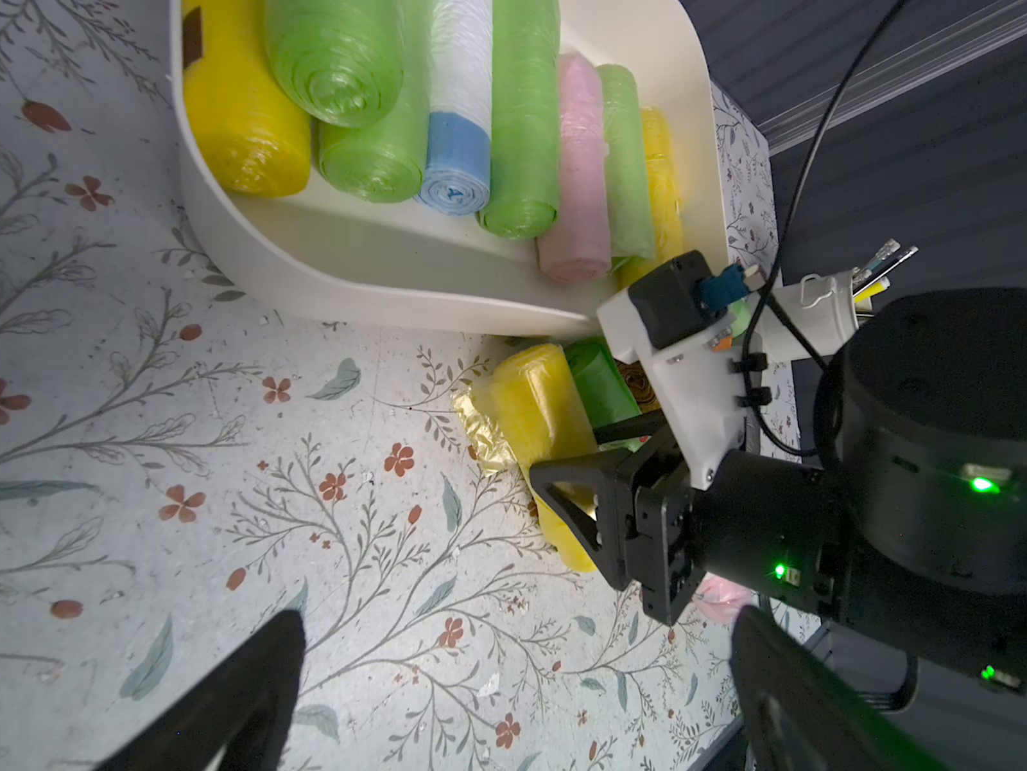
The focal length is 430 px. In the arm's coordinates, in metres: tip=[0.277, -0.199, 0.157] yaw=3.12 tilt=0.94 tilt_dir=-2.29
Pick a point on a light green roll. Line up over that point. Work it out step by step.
Light green roll: at (332, 41)
Where the gripper would land: (312, 550)
Gap right in the picture ≈ -0.033 m (measured parallel to the ground, though from here the point appears right of the landing spot)
Gap up in the picture ≈ 0.167 m
Picture right, in the arm's axes = (cos(yaw), sin(yaw)) = (cos(3.12), sin(3.12)) = (-1.000, 0.022)
Picture up, in the arm's axes = (-sin(yaw), cos(yaw)) = (-0.022, -1.000)
Move = gap right × picture right + gap up × picture up = -0.033 × (-1.000, 0.022) + 0.167 × (-0.022, -1.000) = (0.029, -0.168) m
Target = tip + move = (0.277, -0.199) + (0.029, -0.168) = (0.306, -0.367) m
Distance to move = √(0.029² + (-0.168)²) = 0.170 m
Lined up already (within 0.02 m)? 0.170 ≥ 0.02, so no
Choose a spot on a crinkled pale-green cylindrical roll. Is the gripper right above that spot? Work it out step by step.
Crinkled pale-green cylindrical roll: at (632, 229)
Where the gripper would land: (312, 550)
Gap right in the picture ≈ 0.185 m
Gap up in the picture ≈ 0.195 m
Picture right, in the arm's axes = (cos(yaw), sin(yaw)) = (cos(3.12), sin(3.12)) = (-1.000, 0.022)
Picture up, in the arm's axes = (-sin(yaw), cos(yaw)) = (-0.022, -1.000)
Move = gap right × picture right + gap up × picture up = 0.185 × (-1.000, 0.022) + 0.195 × (-0.022, -1.000) = (-0.189, -0.191) m
Target = tip + move = (0.277, -0.199) + (-0.189, -0.191) = (0.088, -0.390) m
Distance to move = √((-0.189)² + (-0.191)²) = 0.269 m
Lined up (within 0.02 m)? 0.269 ≥ 0.02, so no
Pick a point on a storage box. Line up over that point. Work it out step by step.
Storage box: at (354, 247)
Where the gripper would land: (312, 550)
Gap right in the picture ≈ 0.007 m
Gap up in the picture ≈ 0.140 m
Picture right, in the arm's axes = (cos(yaw), sin(yaw)) = (cos(3.12), sin(3.12)) = (-1.000, 0.022)
Picture up, in the arm's axes = (-sin(yaw), cos(yaw)) = (-0.022, -1.000)
Move = gap right × picture right + gap up × picture up = 0.007 × (-1.000, 0.022) + 0.140 × (-0.022, -1.000) = (-0.010, -0.140) m
Target = tip + move = (0.277, -0.199) + (-0.010, -0.140) = (0.267, -0.339) m
Distance to move = √((-0.010)² + (-0.140)²) = 0.140 m
Lined up already (within 0.02 m)? 0.140 ≥ 0.02, so no
